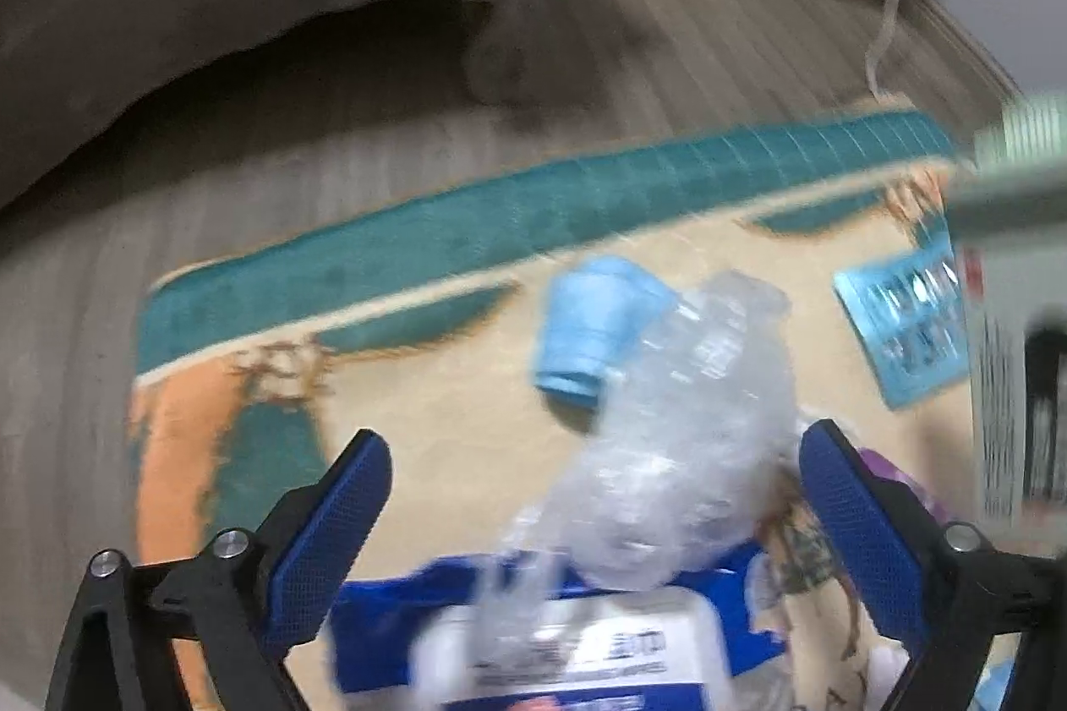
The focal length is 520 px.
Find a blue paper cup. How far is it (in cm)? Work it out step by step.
Position in the image: (596, 330)
Edges: (542, 394), (634, 263)
Span in pixels = √((634 - 542)² + (394 - 263)²) = 160 px
Physical span ≈ 6.0 cm
Distance = focal length × physical span / span in pixels = 520 × 6.0 / 160 = 19.5 cm
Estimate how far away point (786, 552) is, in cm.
17.5
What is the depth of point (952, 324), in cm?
21.4
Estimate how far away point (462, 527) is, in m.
0.174
